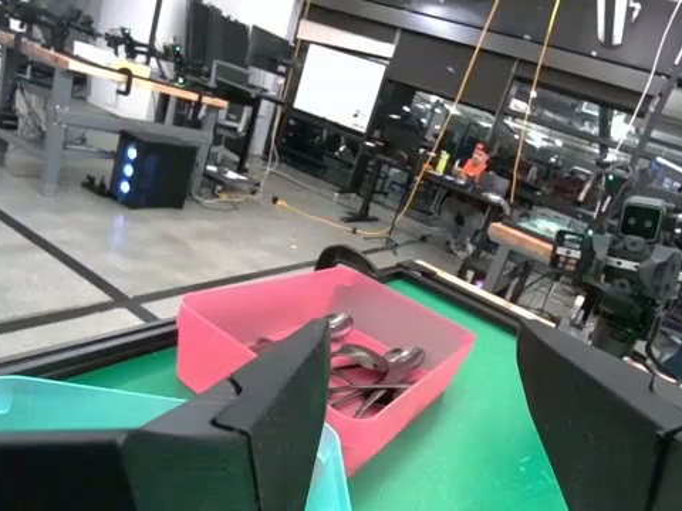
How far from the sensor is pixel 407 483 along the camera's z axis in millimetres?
341

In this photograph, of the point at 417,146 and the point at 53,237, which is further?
the point at 417,146

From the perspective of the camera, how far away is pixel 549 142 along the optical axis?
4257mm

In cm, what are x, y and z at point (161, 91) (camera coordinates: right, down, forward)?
(-112.3, -103.4, 300.8)

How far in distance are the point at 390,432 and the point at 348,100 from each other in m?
5.067

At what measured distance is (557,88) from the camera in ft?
13.756

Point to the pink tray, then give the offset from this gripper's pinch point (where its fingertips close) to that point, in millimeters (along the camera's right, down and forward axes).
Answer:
(209,334), offset (-115, 38, 238)

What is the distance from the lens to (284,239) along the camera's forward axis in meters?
3.367

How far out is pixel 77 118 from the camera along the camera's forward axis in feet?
9.259

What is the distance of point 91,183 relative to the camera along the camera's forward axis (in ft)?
10.323

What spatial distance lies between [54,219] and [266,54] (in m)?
1.990

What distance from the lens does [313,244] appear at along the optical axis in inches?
136.18

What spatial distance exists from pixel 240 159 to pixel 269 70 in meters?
0.917

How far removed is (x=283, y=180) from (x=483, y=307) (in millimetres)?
4496

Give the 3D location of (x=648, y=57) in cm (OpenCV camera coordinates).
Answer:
(272.9, -176.2, 383.0)

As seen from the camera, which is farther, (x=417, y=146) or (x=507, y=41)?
(x=507, y=41)

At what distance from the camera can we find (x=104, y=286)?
6.794 feet
